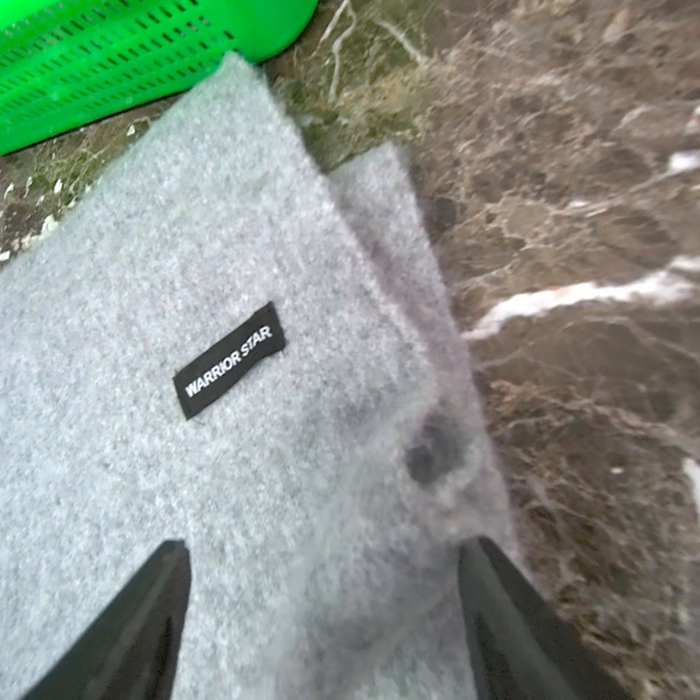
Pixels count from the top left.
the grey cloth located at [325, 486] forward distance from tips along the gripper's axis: 3.4 centimeters
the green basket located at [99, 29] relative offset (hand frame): left by 10.1 centimeters; up by 11.4 centimeters; forward by 16.2 centimeters
